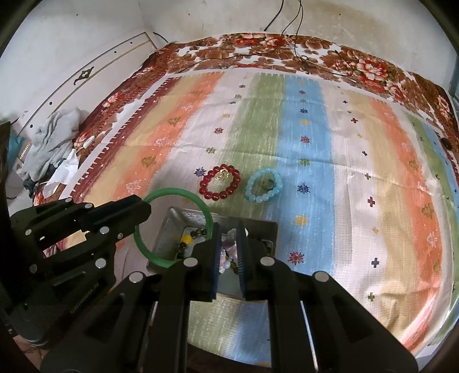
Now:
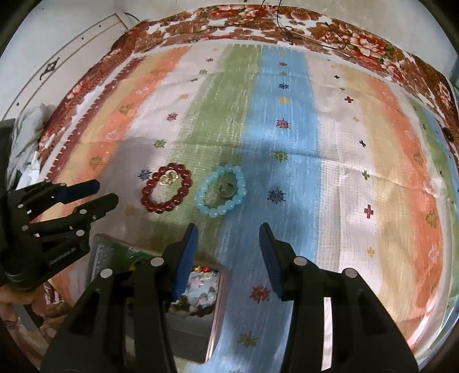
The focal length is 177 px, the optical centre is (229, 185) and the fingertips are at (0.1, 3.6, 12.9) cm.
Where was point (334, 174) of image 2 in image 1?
[343, 174]
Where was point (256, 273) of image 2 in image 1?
[292, 243]
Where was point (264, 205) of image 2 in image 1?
[295, 195]
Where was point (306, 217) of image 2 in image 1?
[325, 205]
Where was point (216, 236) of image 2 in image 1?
[261, 216]
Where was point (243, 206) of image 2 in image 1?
[280, 196]
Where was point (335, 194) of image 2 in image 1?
[345, 189]
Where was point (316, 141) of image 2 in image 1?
[330, 152]
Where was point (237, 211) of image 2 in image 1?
[276, 199]
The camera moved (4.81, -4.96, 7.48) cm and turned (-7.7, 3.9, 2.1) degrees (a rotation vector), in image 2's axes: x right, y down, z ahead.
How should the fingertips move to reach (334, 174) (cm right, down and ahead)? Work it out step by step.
In image 1: (343, 174)
Lens distortion: noticeable, but triangulation still works here
Corrected for the turn = (343, 174) rotated by (7.7, -3.9, -2.1) degrees = (328, 147)
Disparity in y = 147 - 174 = -27 px
Pixels from centre = 147 - 185 = -38 px
Depth = (focal length * move down - pixels from centre * move ahead) / disparity = (177 * (-4.96) - (-38) * 7.48) / (-27) = (-877.92 - (-284.24)) / (-27) = -593.68 / (-27) = 22.0 cm
Right of the camera ~ 14.9 cm
Down from the camera ~ -1.7 cm
From the fingertips = (right, down, depth) - fingertips = (14.9, -1.7, 22.0) - (0.1, 3.6, 12.9) = (14.8, -5.3, 9.1) cm
If I closed now, would that point be between the fingertips? no
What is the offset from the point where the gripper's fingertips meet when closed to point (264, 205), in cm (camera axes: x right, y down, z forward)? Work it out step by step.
In image 1: (295, 195)
Lens distortion: small
Corrected for the turn = (295, 195) rotated by (7.7, -3.9, -2.1) degrees = (282, 169)
Disparity in y = 169 - 205 = -36 px
Pixels from centre = 169 - 185 = -16 px
Depth = (focal length * move down - pixels from centre * move ahead) / disparity = (177 * (-4.96) - (-16) * 7.48) / (-36) = (-877.92 - (-119.68)) / (-36) = -758.24 / (-36) = 21.1 cm
Right of the camera = (x - centre x) * depth / focal length = (264 - 229) * 21.1 / 177 = 4.2 cm
Down from the camera = (y - centre y) * depth / focal length = (205 - 185) * 21.1 / 177 = 2.4 cm
From the fingertips = (right, down, depth) - fingertips = (4.2, 2.4, 21.1) - (0.1, 3.6, 12.9) = (4.1, -1.2, 8.2) cm
If I closed now, would that point be between the fingertips? no
